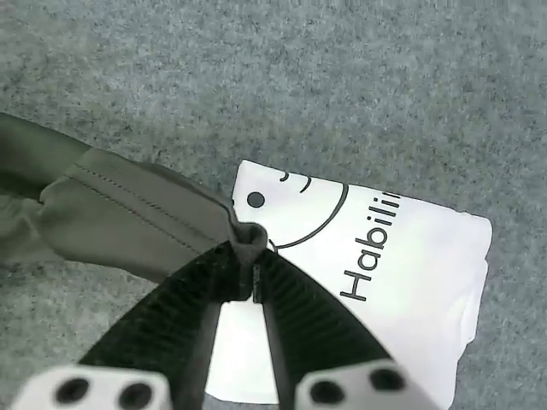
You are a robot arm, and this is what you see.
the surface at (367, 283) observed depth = 9 in
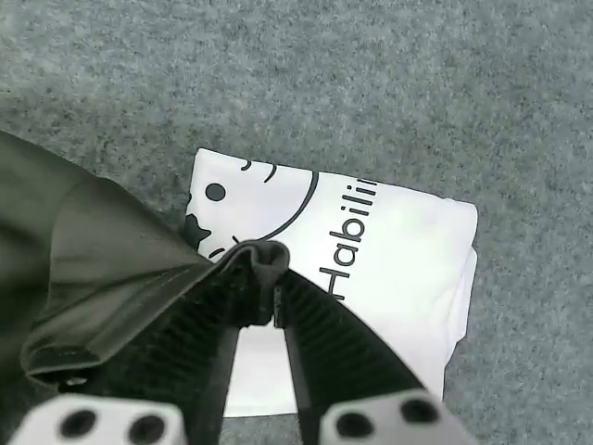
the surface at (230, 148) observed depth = 9 in
